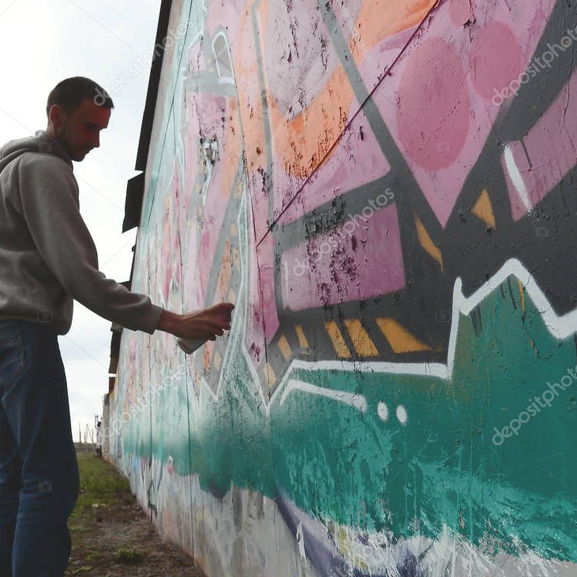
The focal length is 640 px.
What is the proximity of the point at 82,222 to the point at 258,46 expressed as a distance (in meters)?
0.96

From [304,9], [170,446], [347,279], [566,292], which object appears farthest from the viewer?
[170,446]

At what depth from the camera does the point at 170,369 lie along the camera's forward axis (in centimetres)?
478

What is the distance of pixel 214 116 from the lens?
10.9 ft

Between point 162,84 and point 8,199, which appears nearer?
point 8,199

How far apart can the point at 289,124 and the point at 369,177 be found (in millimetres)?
647

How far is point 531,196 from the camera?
101 cm

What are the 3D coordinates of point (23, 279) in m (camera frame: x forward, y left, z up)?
(2.34, 0.97, 0.04)

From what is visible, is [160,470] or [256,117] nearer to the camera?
[256,117]

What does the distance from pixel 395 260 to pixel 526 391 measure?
515 millimetres

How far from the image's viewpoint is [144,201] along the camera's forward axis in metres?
8.72

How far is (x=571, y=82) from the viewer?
3.07 feet

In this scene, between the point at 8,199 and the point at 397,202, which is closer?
the point at 397,202

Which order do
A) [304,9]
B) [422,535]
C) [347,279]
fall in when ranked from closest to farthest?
[422,535] < [347,279] < [304,9]

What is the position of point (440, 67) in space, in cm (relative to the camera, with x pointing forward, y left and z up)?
(129, -31, 45)

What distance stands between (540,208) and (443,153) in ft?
1.07

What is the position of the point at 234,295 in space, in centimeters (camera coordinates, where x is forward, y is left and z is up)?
(277, 23, -3)

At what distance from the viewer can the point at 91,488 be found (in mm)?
7980

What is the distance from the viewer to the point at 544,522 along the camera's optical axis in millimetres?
974

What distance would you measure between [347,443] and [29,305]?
4.25ft

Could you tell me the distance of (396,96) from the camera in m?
1.45

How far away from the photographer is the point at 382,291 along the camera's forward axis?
151cm

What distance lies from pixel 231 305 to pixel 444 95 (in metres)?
1.31
